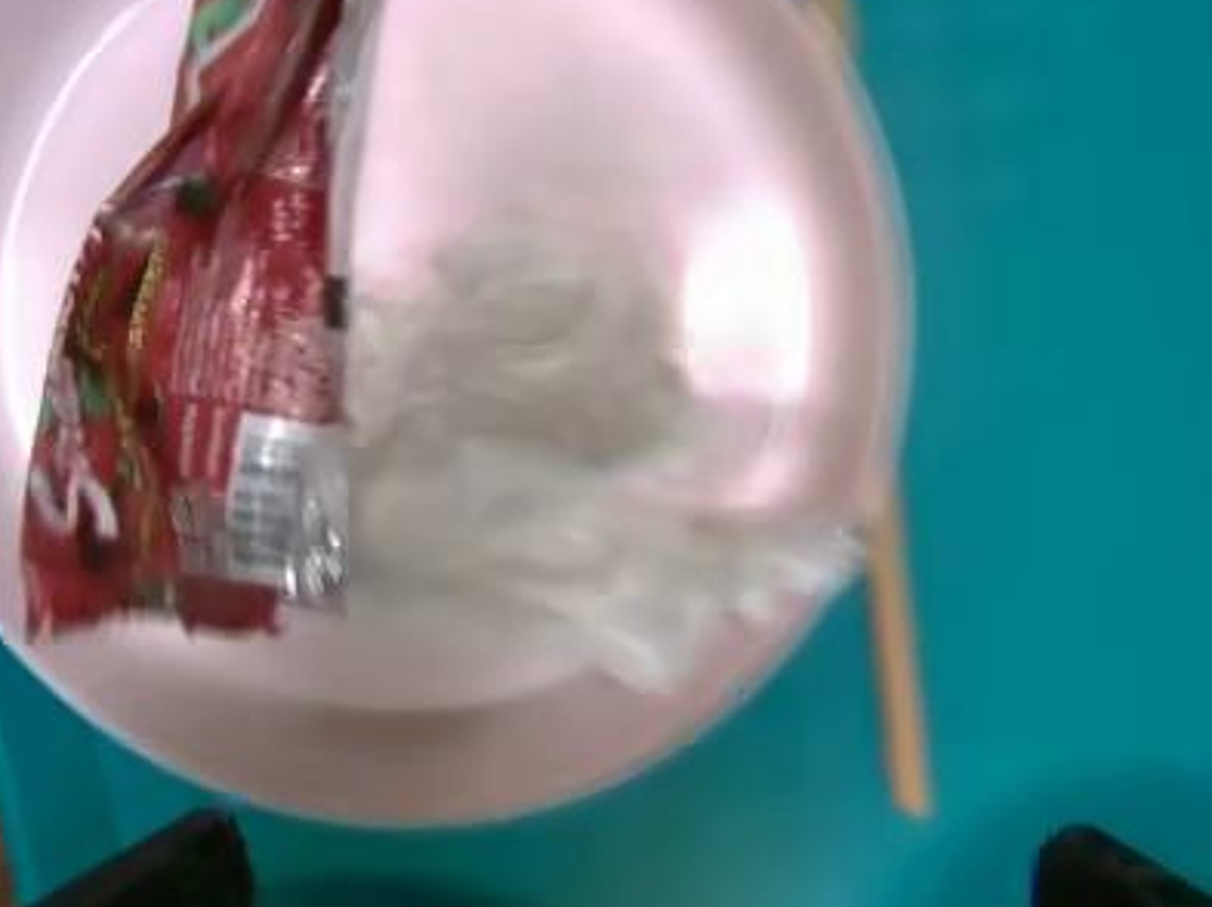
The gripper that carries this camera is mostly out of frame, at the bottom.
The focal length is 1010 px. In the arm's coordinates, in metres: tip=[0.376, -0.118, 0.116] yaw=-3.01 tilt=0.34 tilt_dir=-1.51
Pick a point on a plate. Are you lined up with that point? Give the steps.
Plate: pixel (581, 140)
Where the gripper would land: (628, 609)
Offset right in the image ≈ -0.011 m
Offset up in the image ≈ 0.095 m
Image right, in the arm's axes = (cos(yaw), sin(yaw)) = (cos(-3.01), sin(-3.01)) = (-0.991, -0.131)
Image up, in the arm's axes = (-sin(yaw), cos(yaw)) = (0.131, -0.991)
Move = offset right * image right + offset up * image up = -0.011 * (-0.991, -0.131) + 0.095 * (0.131, -0.991) = (0.023, -0.093) m
New position = tip + move = (0.376, -0.118) + (0.023, -0.093) = (0.399, -0.211) m
Length of the move = sqrt(0.023^2 + (-0.093)^2) = 0.096 m
Lined up (within 0.02 m)? 0.096 >= 0.02, so no
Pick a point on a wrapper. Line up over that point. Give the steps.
Wrapper: pixel (164, 356)
Where the gripper would land: (628, 609)
Offset right in the image ≈ -0.085 m
Offset up in the image ≈ 0.052 m
Image right, in the arm's axes = (cos(yaw), sin(yaw)) = (cos(-3.01), sin(-3.01)) = (-0.991, -0.131)
Image up, in the arm's axes = (-sin(yaw), cos(yaw)) = (0.131, -0.991)
Move = offset right * image right + offset up * image up = -0.085 * (-0.991, -0.131) + 0.052 * (0.131, -0.991) = (0.091, -0.040) m
New position = tip + move = (0.376, -0.118) + (0.091, -0.040) = (0.467, -0.158) m
Length of the move = sqrt(0.091^2 + (-0.040)^2) = 0.099 m
Lined up before the move (within 0.02 m)? 0.099 >= 0.02, so no
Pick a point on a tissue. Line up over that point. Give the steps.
Tissue: pixel (553, 445)
Where the gripper would land: (628, 609)
Offset right in the image ≈ -0.016 m
Offset up in the image ≈ 0.034 m
Image right, in the arm's axes = (cos(yaw), sin(yaw)) = (cos(-3.01), sin(-3.01)) = (-0.991, -0.131)
Image up, in the arm's axes = (-sin(yaw), cos(yaw)) = (0.131, -0.991)
Move = offset right * image right + offset up * image up = -0.016 * (-0.991, -0.131) + 0.034 * (0.131, -0.991) = (0.020, -0.032) m
New position = tip + move = (0.376, -0.118) + (0.020, -0.032) = (0.396, -0.150) m
Length of the move = sqrt(0.020^2 + (-0.032)^2) = 0.038 m
Lined up before the move (within 0.02 m)? 0.038 >= 0.02, so no
